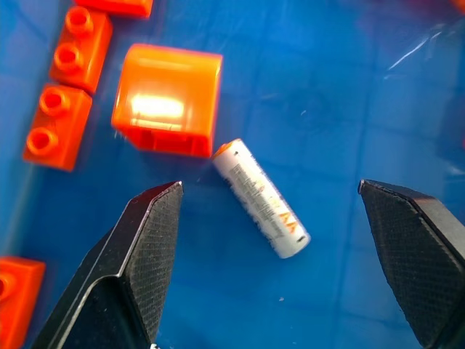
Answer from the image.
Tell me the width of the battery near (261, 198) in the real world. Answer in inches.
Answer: 0.6
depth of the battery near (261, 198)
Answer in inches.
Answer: 4.8
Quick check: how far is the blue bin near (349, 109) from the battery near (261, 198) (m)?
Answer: 0.069
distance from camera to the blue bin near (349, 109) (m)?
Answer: 0.146
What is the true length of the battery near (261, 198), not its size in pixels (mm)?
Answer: 56
